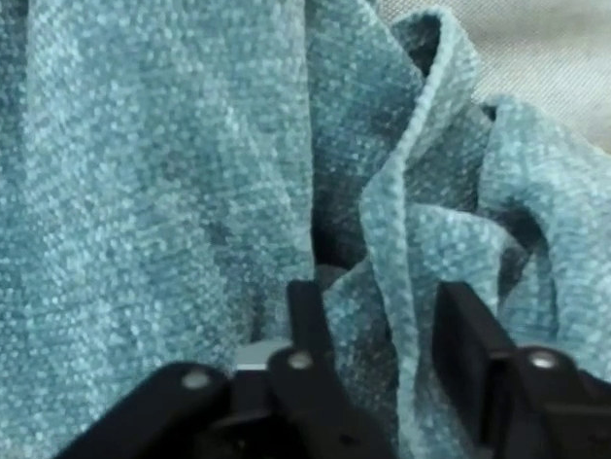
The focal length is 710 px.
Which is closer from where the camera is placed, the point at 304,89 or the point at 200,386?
the point at 200,386

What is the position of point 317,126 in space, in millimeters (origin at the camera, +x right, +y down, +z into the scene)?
(3, -29, 203)

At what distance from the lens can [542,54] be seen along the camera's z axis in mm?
258

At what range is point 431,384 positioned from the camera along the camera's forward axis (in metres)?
0.18

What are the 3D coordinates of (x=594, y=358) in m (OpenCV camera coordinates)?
(0.064, 0.029, 0.163)

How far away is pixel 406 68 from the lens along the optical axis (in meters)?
0.21

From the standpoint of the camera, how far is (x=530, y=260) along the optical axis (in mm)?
184

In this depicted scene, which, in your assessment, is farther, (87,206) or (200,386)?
(87,206)

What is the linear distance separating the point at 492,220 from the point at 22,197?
127 mm

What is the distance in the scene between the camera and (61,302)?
173 mm

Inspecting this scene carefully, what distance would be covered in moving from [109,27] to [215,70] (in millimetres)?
26

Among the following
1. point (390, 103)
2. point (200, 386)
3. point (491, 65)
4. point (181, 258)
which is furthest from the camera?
point (491, 65)

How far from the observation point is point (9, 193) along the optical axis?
18.1cm

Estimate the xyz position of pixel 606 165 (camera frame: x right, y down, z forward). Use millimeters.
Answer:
(87, -18, 216)

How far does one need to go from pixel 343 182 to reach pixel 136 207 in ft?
0.23

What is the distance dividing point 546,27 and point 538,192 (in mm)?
96

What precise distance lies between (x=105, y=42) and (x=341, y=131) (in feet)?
0.24

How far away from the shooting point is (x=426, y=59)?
0.732 ft

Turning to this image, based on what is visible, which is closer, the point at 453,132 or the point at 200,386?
the point at 200,386

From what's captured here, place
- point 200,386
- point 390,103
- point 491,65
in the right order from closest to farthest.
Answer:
1. point 200,386
2. point 390,103
3. point 491,65

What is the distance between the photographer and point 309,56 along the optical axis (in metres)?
0.20

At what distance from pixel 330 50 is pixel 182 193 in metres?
0.07

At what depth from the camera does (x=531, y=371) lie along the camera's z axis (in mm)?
126
